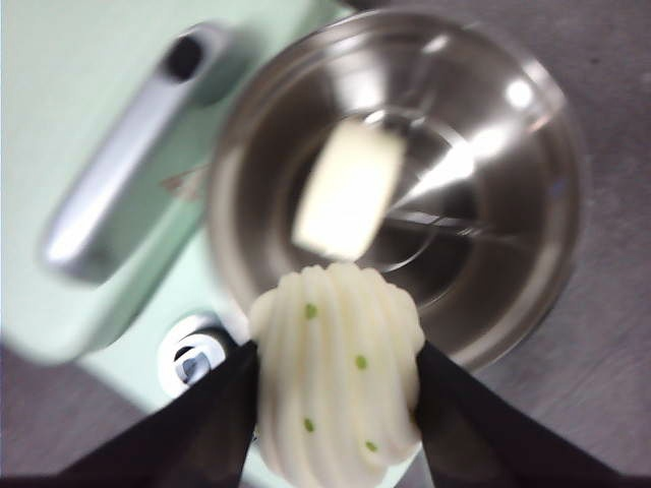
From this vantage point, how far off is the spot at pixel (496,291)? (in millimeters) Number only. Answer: 206
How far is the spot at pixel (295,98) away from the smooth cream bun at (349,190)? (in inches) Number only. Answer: 1.8
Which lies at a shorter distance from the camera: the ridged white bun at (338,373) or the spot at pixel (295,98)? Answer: ridged white bun at (338,373)
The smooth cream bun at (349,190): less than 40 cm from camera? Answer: yes
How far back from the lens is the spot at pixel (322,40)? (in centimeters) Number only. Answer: 18.3
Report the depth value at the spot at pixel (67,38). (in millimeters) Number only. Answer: 242
